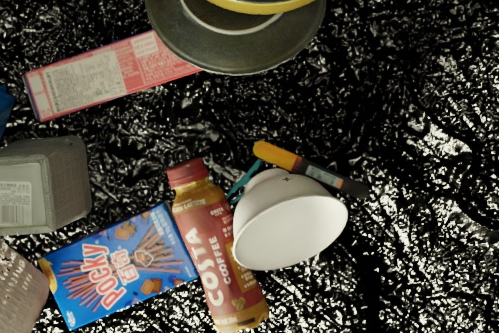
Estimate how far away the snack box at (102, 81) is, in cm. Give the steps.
Edges: (36, 115), (194, 65)
Actual size across the view ≈ 17.2 cm
Size in pixels = √((194 − 36)² + (115 − 65)²) = 166 px
Focal length ≈ 920 px
Distance from the camera = focal length × actual size ÷ size in pixels = 920 × 17.2 ÷ 166 = 95.3 cm
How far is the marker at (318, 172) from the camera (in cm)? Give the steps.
Edges: (253, 146), (369, 194)
Actual size across the view ≈ 12.7 cm
Size in pixels = √((369 − 253)² + (194 − 146)²) = 126 px
Distance from the camera = focal length × actual size ÷ size in pixels = 920 × 12.7 ÷ 126 = 92.7 cm
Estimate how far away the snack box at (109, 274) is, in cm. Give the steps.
Edges: (54, 298), (183, 241)
Actual size across the view ≈ 15.1 cm
Size in pixels = √((183 − 54)² + (298 − 241)²) = 141 px
Distance from the camera = focal length × actual size ÷ size in pixels = 920 × 15.1 ÷ 141 = 98.5 cm
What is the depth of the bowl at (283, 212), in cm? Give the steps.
Edges: (232, 219), (348, 219)
Actual size across the view ≈ 11.4 cm
Size in pixels = 348 − 232 = 116 px
Distance from the camera = focal length × actual size ÷ size in pixels = 920 × 11.4 ÷ 116 = 90.4 cm
